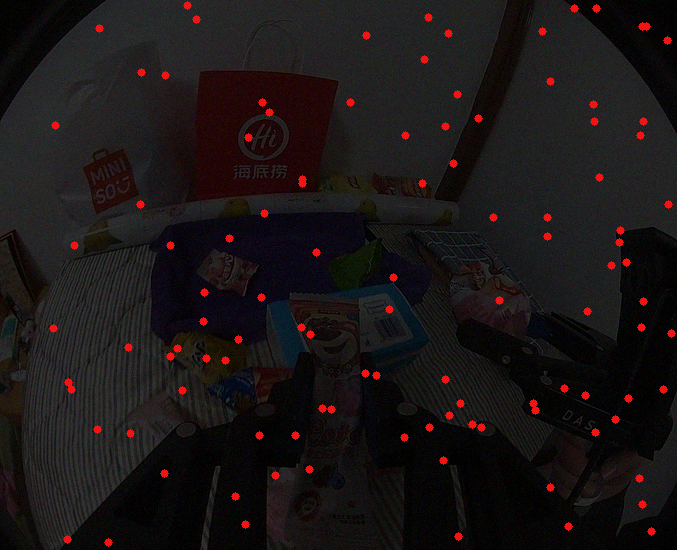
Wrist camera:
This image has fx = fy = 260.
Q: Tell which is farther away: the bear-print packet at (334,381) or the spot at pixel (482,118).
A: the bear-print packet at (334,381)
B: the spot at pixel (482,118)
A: B
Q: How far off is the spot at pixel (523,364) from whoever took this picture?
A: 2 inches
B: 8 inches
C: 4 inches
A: C
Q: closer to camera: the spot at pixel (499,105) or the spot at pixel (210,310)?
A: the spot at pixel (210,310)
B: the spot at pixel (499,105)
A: A
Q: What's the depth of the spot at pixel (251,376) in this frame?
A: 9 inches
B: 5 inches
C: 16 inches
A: A
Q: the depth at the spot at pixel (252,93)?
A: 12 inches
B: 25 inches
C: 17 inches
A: A
